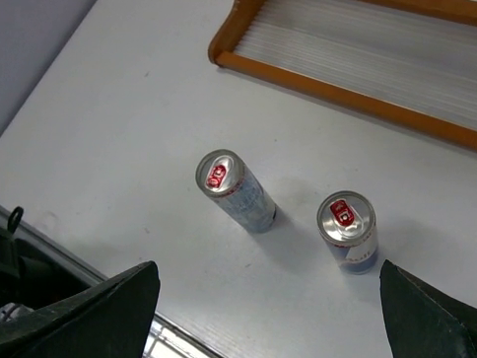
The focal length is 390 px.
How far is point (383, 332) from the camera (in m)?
0.430
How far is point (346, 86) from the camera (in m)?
0.529
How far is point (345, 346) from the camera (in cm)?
43.6
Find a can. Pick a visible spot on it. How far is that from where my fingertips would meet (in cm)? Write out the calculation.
Where the fingertips would meet: pixel (267, 273), depth ≈ 14.9 cm
Can: pixel (226, 179), depth ≈ 38.8 cm
Forward = object depth − fingertip depth = 38.8 − 14.9 = 23.9 cm
Right of the fingertips ≈ -4.9 cm
Down from the fingertips ≈ -6.4 cm
Distance = √(forward² + right² + down²) = √(23.9² + (-4.9)² + (-6.4)²) = 25.2 cm
